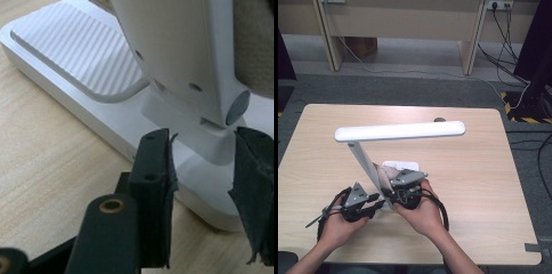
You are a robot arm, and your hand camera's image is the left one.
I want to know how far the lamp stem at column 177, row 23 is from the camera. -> 7cm
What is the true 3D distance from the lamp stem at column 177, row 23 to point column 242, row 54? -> 2cm
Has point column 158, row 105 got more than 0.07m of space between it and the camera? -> Yes
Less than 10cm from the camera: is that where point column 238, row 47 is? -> Yes
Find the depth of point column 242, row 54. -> 7cm
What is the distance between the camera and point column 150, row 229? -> 7cm
